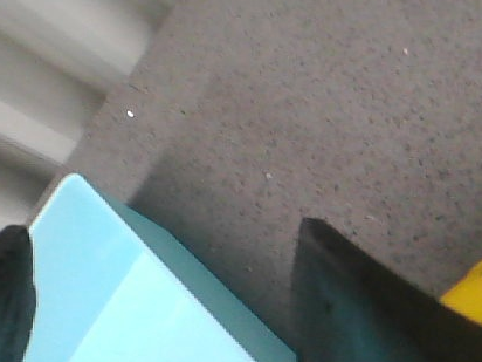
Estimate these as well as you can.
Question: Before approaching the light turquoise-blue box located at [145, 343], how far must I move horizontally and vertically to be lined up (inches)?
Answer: Translate 0.2 inches to the left and 8.5 inches down.

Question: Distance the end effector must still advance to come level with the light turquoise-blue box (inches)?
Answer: 9.2 inches.

